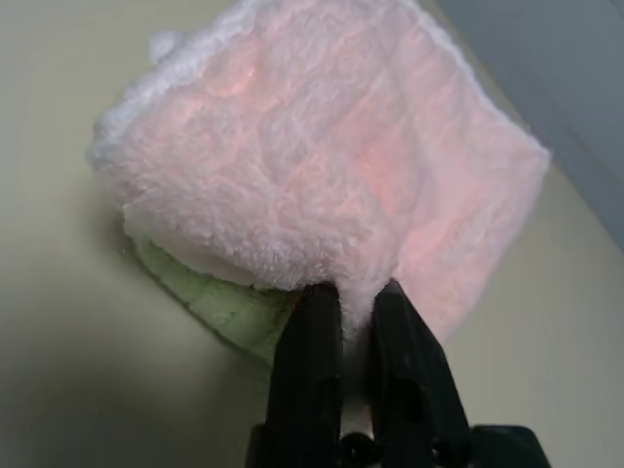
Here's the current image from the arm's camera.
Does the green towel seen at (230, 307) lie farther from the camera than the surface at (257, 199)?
Yes.
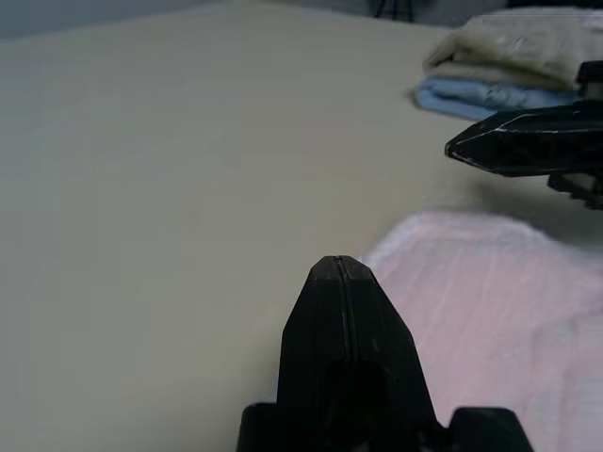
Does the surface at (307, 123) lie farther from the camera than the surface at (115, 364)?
Yes.
